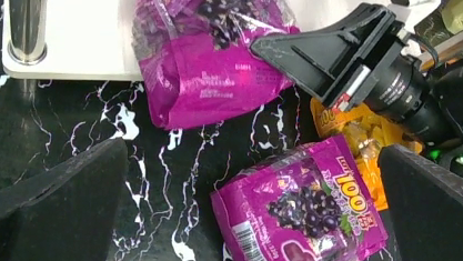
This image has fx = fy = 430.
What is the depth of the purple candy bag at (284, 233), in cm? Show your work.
Physical span ≈ 16.0 cm
Edge pixels: (232, 257), (368, 195)
Span in the image = √((368 - 232)² + (257 - 195)²) = 149 px
Distance from the camera = focal length · physical span / span in the image = 430 · 16.0 / 149 = 46.2 cm
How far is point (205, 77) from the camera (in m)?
0.345
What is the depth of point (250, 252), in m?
0.393
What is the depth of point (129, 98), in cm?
45.8
